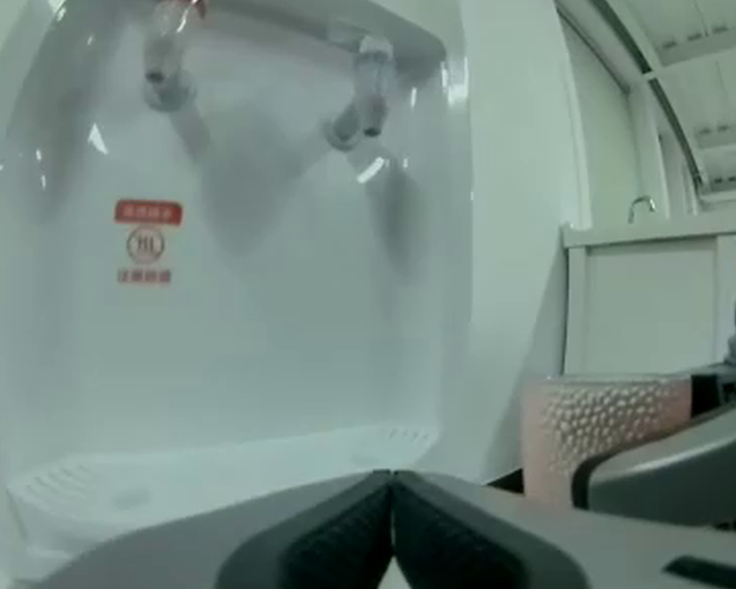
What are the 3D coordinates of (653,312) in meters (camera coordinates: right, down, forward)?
(0.719, 0.033, 0.594)

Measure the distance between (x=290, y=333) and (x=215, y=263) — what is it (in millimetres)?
56

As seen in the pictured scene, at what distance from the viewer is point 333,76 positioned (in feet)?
0.628

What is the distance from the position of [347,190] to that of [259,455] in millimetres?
168

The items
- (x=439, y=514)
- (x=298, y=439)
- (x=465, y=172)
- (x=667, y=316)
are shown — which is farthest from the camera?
(x=667, y=316)

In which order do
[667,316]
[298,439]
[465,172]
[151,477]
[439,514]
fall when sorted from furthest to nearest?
[667,316], [465,172], [298,439], [151,477], [439,514]

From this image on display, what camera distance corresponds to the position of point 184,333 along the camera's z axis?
146 mm

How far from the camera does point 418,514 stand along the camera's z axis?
0.081 m

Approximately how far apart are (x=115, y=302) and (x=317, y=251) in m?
0.111

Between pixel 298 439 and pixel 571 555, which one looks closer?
pixel 571 555

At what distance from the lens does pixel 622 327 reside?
2.170 ft

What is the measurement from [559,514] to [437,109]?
0.250 meters

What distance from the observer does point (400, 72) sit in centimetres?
21.5

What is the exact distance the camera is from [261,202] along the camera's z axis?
0.169m

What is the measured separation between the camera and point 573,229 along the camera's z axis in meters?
0.761

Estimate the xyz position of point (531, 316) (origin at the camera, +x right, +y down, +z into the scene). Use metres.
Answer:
(0.409, 0.052, 0.707)

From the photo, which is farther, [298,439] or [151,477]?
[298,439]

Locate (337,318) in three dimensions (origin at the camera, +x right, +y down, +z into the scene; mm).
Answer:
(-19, 15, 188)

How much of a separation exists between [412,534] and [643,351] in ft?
2.899

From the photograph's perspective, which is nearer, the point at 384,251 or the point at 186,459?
the point at 186,459

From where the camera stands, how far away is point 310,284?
0.181 meters

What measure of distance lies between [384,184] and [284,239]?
8.1 cm

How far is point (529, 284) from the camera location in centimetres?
70.6
